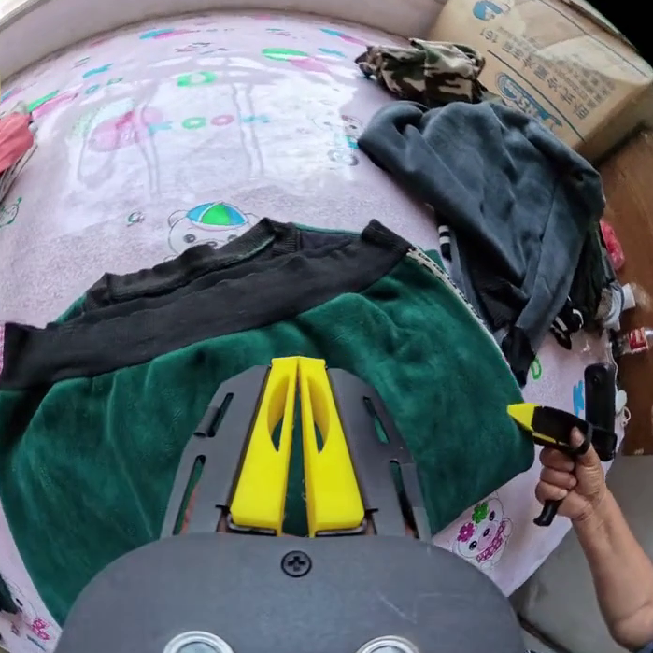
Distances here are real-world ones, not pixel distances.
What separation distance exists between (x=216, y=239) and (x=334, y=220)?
0.147 meters

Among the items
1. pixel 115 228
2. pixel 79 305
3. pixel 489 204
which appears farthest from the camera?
pixel 489 204

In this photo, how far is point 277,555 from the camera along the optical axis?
0.134ft

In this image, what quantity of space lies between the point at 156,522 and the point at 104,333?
165 mm

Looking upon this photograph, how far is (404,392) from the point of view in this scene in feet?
0.719

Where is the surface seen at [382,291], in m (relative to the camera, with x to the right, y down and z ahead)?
(0.057, -0.037, 0.269)

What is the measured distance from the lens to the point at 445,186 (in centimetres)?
35.7

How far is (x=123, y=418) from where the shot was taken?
152mm

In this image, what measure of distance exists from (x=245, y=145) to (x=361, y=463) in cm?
42.2

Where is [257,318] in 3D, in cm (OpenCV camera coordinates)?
(-5.8, -0.8, 21.8)

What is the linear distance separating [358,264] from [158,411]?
0.230m

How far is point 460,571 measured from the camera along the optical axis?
39 mm

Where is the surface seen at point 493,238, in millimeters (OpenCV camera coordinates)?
(260, -142, 360)

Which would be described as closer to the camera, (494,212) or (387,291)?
(387,291)

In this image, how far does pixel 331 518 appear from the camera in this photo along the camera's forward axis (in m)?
0.056

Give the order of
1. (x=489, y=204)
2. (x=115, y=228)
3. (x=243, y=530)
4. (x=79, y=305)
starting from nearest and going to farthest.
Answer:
(x=243, y=530), (x=79, y=305), (x=115, y=228), (x=489, y=204)

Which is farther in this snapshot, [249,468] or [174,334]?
[174,334]

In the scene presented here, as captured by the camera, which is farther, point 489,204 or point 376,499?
point 489,204

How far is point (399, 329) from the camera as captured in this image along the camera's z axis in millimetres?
248

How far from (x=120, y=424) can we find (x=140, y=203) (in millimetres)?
266

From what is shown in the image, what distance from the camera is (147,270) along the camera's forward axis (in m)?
0.231

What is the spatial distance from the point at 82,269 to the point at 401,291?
355mm

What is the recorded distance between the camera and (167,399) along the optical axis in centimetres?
16.7
